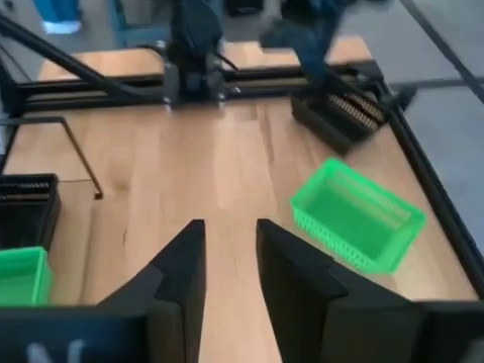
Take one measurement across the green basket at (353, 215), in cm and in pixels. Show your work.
Physical size ≈ 11.6 cm
Edges: (333, 251), (375, 184)
Apparent size = √((375 − 333)² + (251 − 184)²) = 79 px
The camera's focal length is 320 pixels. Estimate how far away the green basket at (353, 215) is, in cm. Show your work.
Distance = focal length × physical size / apparent size = 320 × 11.6 / 79 = 47.0 cm
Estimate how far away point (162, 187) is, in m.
0.540
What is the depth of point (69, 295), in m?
0.407
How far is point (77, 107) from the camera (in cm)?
65.6
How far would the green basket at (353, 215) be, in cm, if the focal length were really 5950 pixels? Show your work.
Distance = focal length × physical size / apparent size = 5950 × 11.6 / 79 = 873.7 cm
